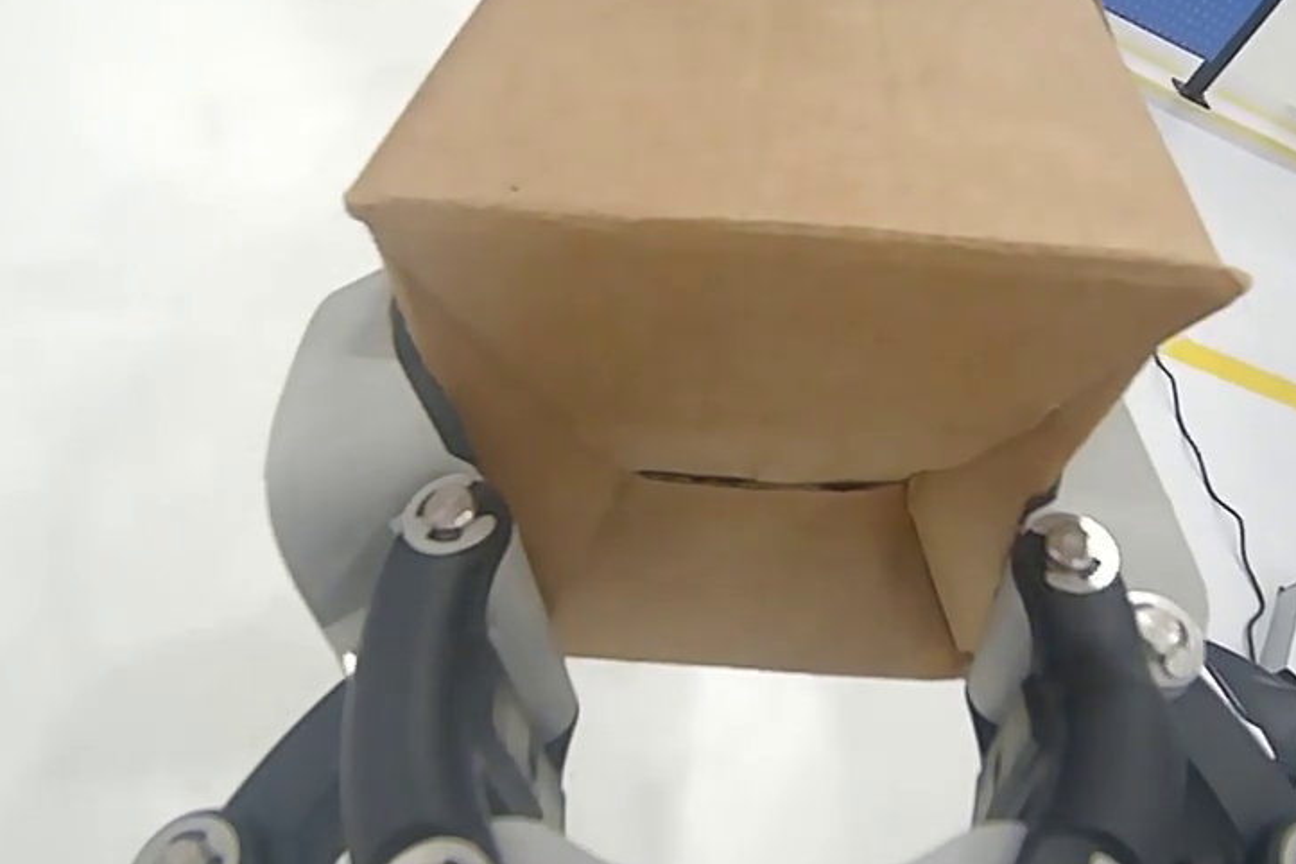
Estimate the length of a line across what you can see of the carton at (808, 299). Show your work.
Real size ≈ 8.1 cm
Edge pixels: (455, 38), (1052, 480)
Apparent size = √((1052 - 455)² + (480 - 38)²) = 743 px
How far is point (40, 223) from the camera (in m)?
0.339
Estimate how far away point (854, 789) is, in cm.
33.0
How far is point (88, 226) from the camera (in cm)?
34.9
